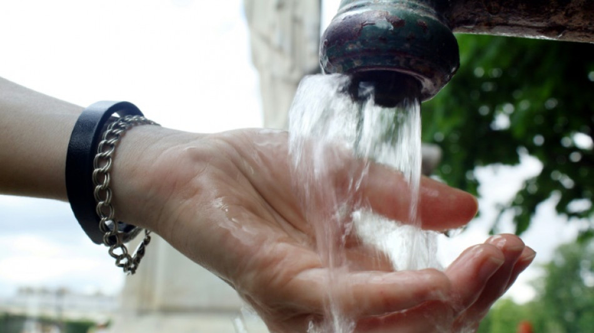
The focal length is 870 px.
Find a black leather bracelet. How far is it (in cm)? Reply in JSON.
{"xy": [84, 165], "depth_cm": 38.8}
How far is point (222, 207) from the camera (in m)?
0.368
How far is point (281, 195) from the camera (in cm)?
42.0
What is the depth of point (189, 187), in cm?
37.8
